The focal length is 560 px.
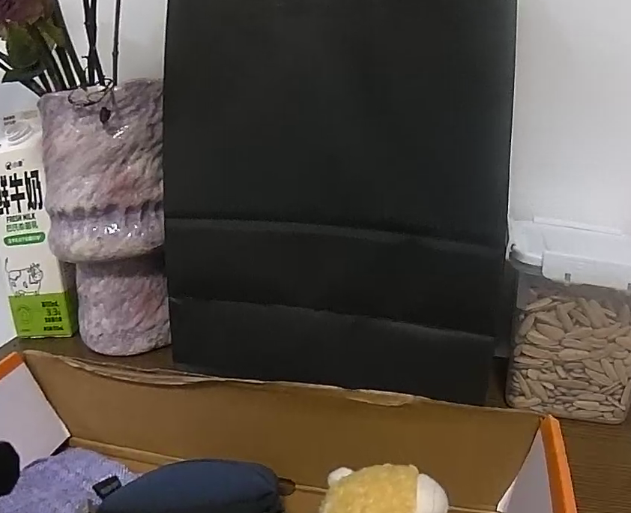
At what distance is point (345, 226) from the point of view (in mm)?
386

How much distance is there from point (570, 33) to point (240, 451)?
399 millimetres

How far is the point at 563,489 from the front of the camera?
194 millimetres

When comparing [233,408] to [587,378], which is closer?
[233,408]

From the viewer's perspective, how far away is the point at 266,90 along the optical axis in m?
0.381

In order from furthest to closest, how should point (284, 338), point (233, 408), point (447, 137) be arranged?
point (284, 338) > point (447, 137) > point (233, 408)

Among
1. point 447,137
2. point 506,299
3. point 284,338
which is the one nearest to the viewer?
point 447,137

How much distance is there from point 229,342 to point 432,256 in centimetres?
17.6

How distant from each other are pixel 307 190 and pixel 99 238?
18.1 centimetres

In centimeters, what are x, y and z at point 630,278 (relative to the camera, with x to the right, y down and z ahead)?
(20.1, 0.5, 32.0)

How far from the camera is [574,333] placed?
1.144ft

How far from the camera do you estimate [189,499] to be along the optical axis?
17.2 cm

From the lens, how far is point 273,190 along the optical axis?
0.397m

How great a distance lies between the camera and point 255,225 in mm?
408

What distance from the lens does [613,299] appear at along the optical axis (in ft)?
1.096

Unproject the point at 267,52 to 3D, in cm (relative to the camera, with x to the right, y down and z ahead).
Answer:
(-3.4, -14.5, 37.4)

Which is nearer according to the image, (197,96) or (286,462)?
(286,462)

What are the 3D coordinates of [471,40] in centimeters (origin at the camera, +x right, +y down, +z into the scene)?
(9.1, -13.6, 31.5)

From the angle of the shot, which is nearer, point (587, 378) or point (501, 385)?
point (587, 378)

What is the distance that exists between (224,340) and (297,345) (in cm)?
6.2

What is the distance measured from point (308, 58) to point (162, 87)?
143 millimetres

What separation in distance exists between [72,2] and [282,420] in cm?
43.8

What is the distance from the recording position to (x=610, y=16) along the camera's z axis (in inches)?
14.92
